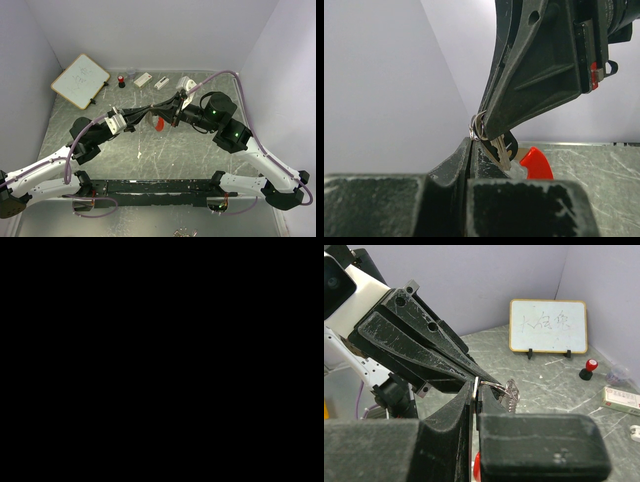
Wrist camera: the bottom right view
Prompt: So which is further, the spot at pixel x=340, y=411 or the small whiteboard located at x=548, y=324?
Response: The small whiteboard located at x=548, y=324.

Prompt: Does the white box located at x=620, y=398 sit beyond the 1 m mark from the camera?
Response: No.

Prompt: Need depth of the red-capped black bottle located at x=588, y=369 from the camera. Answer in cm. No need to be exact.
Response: 65 cm.

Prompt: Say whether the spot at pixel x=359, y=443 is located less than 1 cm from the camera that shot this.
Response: No.

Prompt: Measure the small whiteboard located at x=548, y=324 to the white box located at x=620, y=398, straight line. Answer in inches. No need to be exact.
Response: 14 in.

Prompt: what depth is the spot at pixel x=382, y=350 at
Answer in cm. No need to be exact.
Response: 17 cm.

